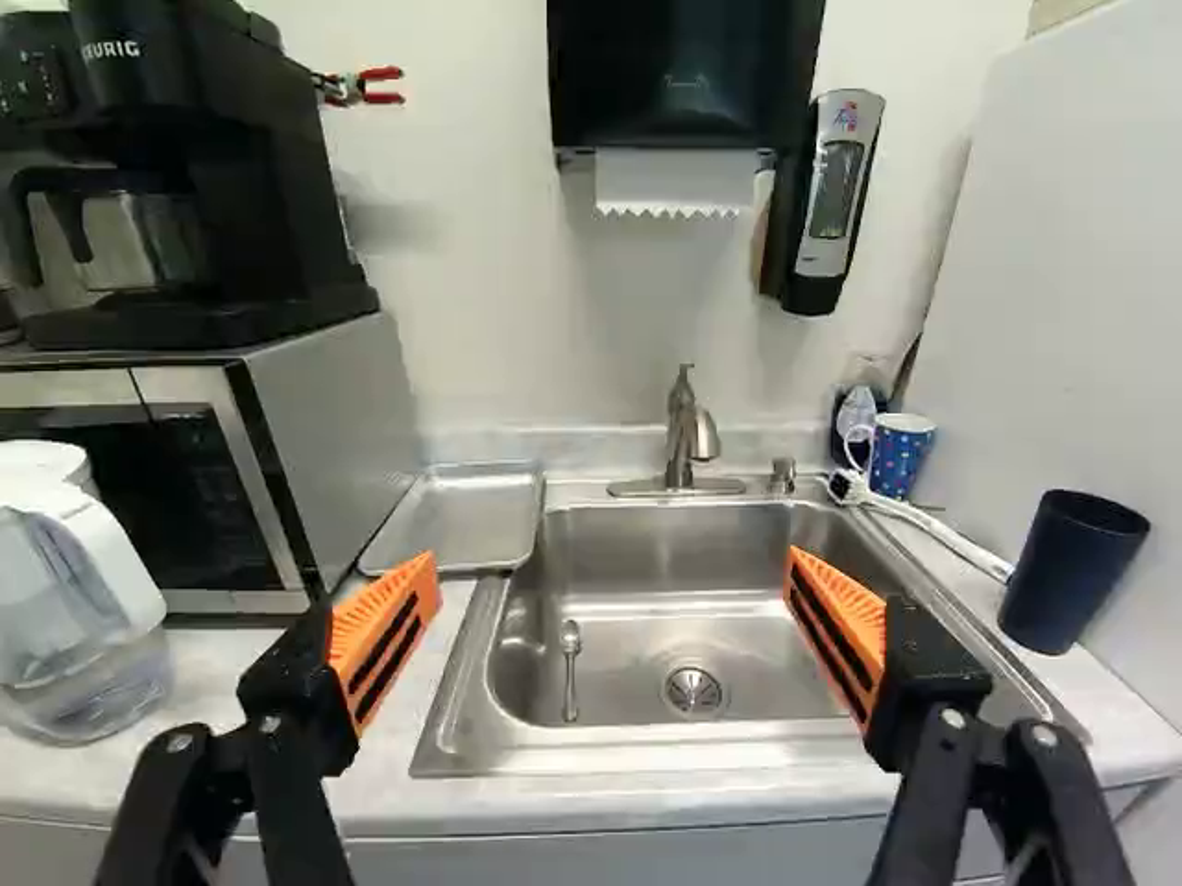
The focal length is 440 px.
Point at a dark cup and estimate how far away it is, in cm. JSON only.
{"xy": [1072, 576], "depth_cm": 43.9}
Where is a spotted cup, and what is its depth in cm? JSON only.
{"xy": [898, 456], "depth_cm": 73.4}
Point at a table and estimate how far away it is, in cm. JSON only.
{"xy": [399, 787], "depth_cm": 37.4}
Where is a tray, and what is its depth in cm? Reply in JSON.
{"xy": [458, 515], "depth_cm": 75.0}
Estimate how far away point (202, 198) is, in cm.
46.6
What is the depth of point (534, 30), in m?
0.614
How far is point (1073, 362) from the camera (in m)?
0.505
